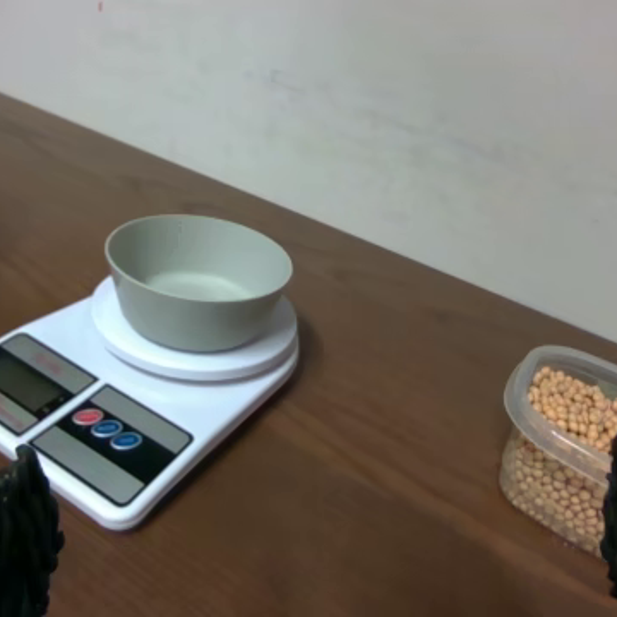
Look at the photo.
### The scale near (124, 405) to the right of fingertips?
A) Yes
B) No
B)

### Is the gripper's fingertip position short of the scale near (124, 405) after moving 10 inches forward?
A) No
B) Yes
A)

